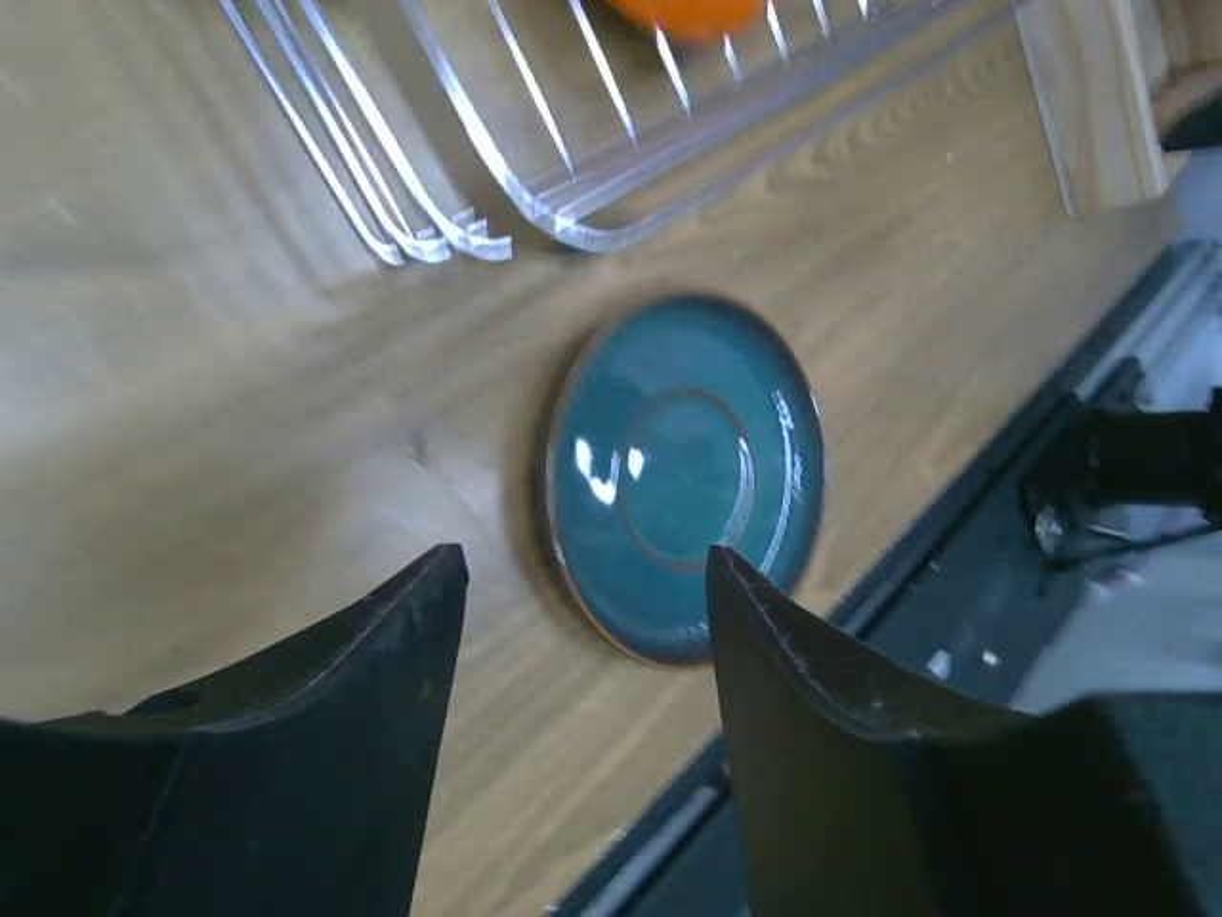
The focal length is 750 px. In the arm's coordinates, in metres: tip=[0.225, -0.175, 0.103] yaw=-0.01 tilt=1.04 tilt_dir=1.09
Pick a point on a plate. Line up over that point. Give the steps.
Plate: pixel (684, 501)
Spot straight below the gripper: (402, 532)
Gap right in the image: about 0.109 m
Gap up in the image: about 0.006 m
Image right, in the arm's axes = (cos(yaw), sin(yaw)) = (cos(-0.01), sin(-0.01)) = (1.000, -0.010)
Image up, in the arm's axes = (-sin(yaw), cos(yaw)) = (0.010, 1.000)
Move = gap right * image right + gap up * image up = 0.109 * (1.000, -0.010) + 0.006 * (0.010, 1.000) = (0.109, 0.005) m
Goal = tip + move = (0.225, -0.175) + (0.109, 0.005) = (0.334, -0.170) m
Length of the move = sqrt(0.109^2 + 0.005^2) = 0.109 m
Lined up already (within 0.02 m)? 0.109 >= 0.02, so no
